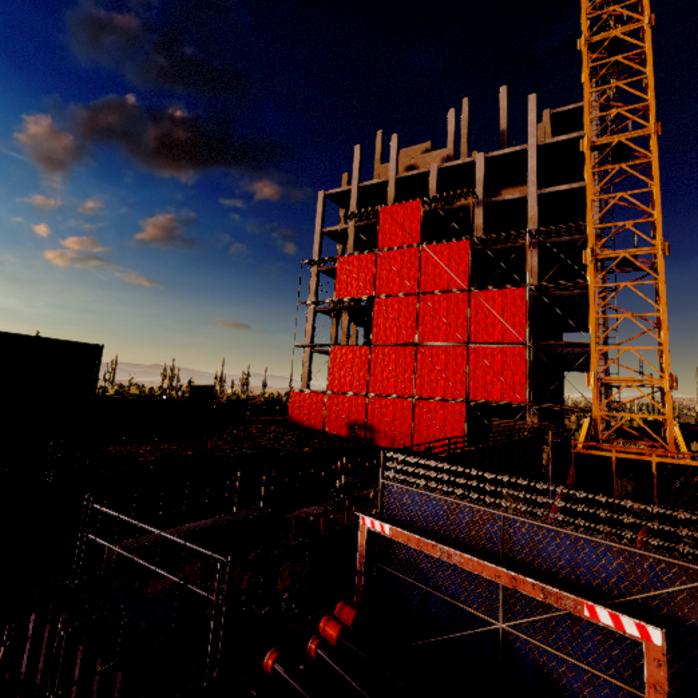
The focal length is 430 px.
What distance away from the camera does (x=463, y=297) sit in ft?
102

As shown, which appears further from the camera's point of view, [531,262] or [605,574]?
[531,262]

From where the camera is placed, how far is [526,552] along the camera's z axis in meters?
4.67

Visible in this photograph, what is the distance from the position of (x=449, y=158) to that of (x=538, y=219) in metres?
12.7

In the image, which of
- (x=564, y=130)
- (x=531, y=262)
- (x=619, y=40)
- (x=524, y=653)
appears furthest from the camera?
(x=564, y=130)

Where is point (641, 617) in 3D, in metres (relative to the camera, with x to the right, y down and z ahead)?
(2.36, 2.14, 3.51)

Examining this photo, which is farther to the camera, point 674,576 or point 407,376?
point 407,376

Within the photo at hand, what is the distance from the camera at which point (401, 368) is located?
32.9m

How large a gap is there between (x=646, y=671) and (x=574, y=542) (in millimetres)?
1052

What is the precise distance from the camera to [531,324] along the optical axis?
2961 cm

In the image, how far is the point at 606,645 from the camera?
4009mm

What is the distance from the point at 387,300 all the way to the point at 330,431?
11686mm

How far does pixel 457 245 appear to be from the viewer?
31.7 meters

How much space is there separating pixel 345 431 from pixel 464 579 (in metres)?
30.0

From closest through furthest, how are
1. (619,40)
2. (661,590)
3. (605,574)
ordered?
(661,590)
(605,574)
(619,40)

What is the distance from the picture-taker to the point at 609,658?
3.98m

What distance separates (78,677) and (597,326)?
1996cm

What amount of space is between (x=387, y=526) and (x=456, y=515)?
958 mm

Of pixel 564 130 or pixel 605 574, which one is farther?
pixel 564 130

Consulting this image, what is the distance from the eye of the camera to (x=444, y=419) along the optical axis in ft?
101

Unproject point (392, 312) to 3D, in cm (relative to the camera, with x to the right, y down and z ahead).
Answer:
(359, -301, 3399)

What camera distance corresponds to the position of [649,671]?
3453mm

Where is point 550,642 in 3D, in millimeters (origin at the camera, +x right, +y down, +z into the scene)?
(2017, 2904, 4392)
